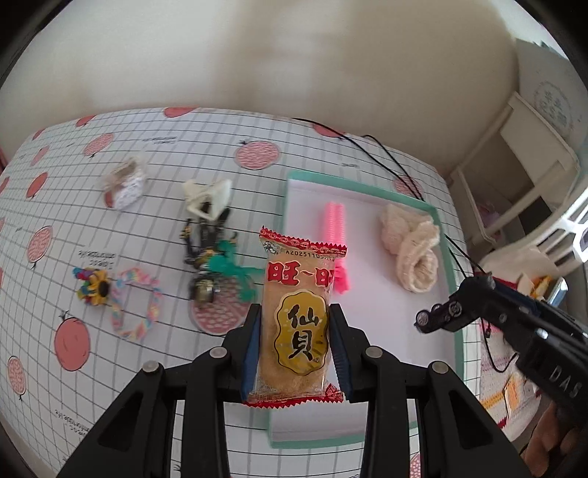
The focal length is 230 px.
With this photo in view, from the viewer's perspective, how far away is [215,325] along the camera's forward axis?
20.0cm

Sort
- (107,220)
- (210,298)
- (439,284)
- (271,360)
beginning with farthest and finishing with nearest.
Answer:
(439,284) > (107,220) > (210,298) > (271,360)

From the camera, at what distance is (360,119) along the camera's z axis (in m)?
0.406

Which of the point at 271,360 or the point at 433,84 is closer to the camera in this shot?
the point at 271,360

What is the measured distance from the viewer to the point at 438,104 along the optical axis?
0.325m

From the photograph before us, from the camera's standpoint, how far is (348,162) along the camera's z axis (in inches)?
13.24

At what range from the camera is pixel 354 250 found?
259 millimetres

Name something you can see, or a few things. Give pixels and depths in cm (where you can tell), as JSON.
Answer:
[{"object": "tablecloth", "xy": [176, 121], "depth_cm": 32.0}, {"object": "tray", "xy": [380, 343]}, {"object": "rice cracker packet", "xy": [298, 320], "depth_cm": 10.7}]

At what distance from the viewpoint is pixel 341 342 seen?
89 mm

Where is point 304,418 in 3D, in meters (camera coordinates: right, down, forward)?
(0.013, 0.156, 0.172)

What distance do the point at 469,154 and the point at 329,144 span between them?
377 mm

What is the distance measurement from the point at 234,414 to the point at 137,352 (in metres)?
0.112

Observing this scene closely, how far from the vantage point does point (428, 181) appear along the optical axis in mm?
367

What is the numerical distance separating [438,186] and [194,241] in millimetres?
439

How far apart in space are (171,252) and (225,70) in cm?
38.1

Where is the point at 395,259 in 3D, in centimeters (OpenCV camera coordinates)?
(13.2, 0.8, 26.5)

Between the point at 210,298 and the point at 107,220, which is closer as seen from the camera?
the point at 210,298

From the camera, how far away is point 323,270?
121 millimetres
